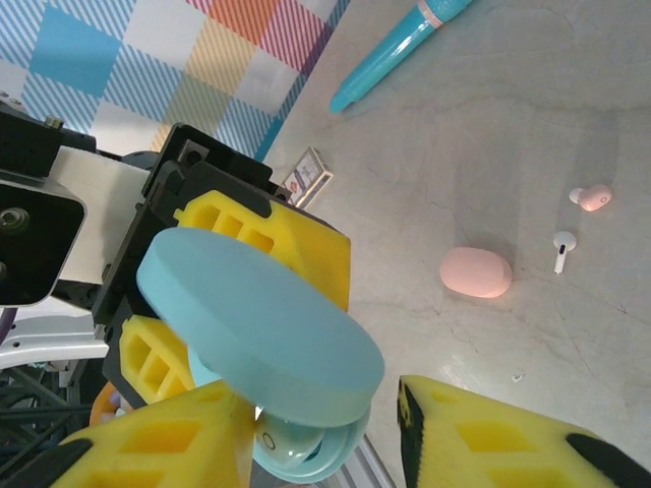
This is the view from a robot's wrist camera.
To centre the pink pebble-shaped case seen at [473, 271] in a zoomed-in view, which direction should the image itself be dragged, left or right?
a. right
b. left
b
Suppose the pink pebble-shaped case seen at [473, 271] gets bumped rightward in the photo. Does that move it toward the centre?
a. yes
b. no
b
